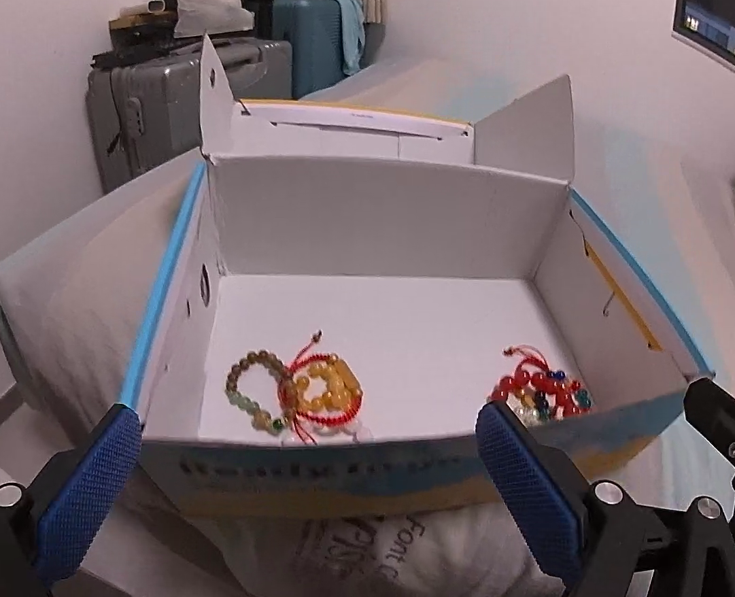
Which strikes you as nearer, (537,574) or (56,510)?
(56,510)

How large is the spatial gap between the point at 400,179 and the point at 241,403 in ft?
0.713

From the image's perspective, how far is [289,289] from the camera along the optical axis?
1.224 ft

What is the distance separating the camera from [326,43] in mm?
1003

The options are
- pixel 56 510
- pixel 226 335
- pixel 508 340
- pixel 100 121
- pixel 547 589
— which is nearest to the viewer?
pixel 56 510

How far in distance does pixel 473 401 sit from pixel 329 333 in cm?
12.9

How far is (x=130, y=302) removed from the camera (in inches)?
13.06

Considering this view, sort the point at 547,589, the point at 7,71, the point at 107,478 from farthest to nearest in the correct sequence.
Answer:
1. the point at 7,71
2. the point at 547,589
3. the point at 107,478

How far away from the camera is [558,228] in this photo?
38.8cm

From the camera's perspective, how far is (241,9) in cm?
74.6

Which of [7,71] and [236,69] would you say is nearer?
[7,71]

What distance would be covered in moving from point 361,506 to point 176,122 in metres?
0.706

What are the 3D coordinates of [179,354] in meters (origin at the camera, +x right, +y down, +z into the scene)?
(-0.106, 0.032, 0.219)

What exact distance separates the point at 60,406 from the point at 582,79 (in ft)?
5.023

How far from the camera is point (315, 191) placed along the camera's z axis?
0.334m

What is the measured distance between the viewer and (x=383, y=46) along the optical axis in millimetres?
1289

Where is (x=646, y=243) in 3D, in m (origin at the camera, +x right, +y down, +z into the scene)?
(0.490, -0.091, 0.605)

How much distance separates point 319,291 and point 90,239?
27.7cm

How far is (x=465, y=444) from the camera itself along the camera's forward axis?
16.6cm

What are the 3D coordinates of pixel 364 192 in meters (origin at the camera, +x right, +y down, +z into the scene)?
(-0.002, -0.088, 0.342)

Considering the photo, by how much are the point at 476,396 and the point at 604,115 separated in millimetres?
1273

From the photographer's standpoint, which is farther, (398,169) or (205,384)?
(398,169)

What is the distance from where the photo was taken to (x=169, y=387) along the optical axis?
0.200 m
